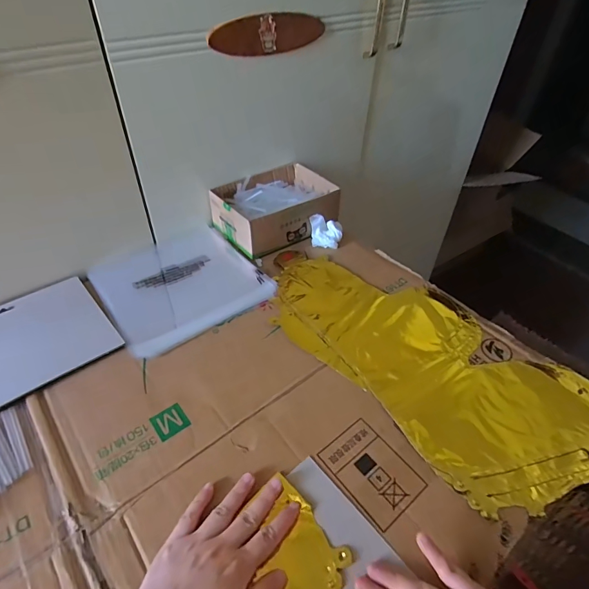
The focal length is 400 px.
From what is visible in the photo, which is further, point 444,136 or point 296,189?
point 444,136

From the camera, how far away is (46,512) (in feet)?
1.162

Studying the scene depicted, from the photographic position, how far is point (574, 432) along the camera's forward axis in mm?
428

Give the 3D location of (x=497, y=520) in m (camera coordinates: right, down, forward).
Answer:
(0.187, 0.208, 0.363)

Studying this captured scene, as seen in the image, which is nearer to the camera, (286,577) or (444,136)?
(286,577)

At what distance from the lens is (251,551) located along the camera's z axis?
32.0 centimetres

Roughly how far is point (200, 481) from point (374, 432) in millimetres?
182

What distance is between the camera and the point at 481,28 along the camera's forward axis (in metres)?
1.016

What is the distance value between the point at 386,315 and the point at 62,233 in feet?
1.708

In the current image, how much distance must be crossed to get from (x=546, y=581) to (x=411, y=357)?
15.21 inches

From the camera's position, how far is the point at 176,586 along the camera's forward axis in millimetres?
290

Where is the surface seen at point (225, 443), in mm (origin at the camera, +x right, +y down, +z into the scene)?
(-71, 153, 406)

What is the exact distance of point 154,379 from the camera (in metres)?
0.459

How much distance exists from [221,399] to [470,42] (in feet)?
3.766

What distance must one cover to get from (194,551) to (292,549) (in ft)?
0.272

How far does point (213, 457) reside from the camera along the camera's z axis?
15.52 inches

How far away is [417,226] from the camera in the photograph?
1.474 meters

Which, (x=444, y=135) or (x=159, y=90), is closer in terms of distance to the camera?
(x=159, y=90)

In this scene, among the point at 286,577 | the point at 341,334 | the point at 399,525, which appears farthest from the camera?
the point at 341,334

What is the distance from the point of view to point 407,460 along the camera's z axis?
0.401 m

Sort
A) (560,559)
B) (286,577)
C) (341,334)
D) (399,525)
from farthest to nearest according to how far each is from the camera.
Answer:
(560,559), (341,334), (399,525), (286,577)

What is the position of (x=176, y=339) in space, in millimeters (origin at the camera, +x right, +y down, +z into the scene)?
(-151, 58, 504)

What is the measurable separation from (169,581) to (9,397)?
0.927 feet
